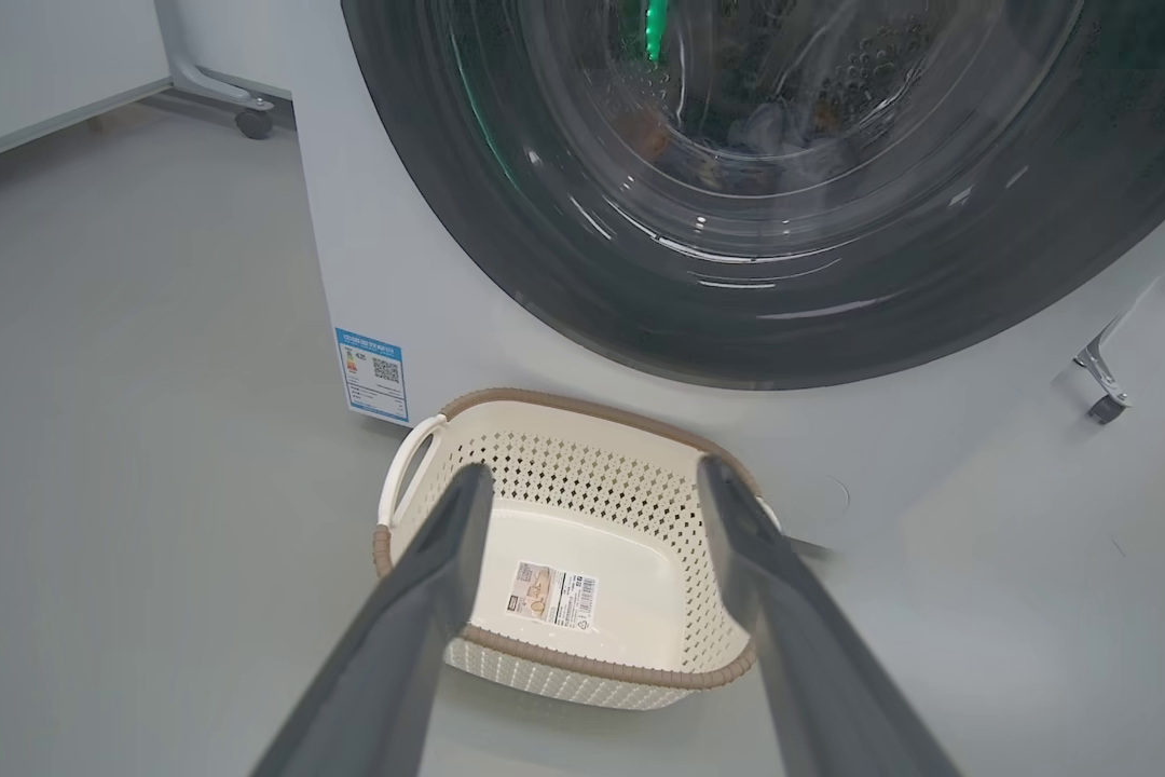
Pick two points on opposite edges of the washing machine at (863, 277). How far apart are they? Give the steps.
Actual size: about 57.3 cm
Endpoints: (323, 277), (1155, 277)
Size in pixels = 1155 - 323 = 832 px
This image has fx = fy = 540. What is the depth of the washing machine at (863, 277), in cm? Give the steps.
Depth = focal length * actual size / size in pixels = 540 * 57.3 / 832 = 37.2 cm
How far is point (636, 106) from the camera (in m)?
0.34
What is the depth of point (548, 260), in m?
0.36
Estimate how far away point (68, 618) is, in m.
0.39
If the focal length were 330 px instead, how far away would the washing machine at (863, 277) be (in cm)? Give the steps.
Depth = focal length * actual size / size in pixels = 330 * 57.3 / 832 = 22.7 cm
